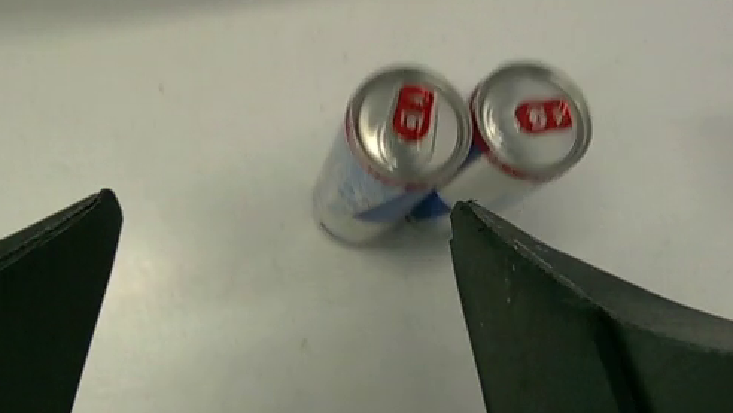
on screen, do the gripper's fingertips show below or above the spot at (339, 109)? Below
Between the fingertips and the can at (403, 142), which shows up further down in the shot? The fingertips
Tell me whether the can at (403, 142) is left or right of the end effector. Right
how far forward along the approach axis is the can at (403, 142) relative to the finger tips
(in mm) 69 mm
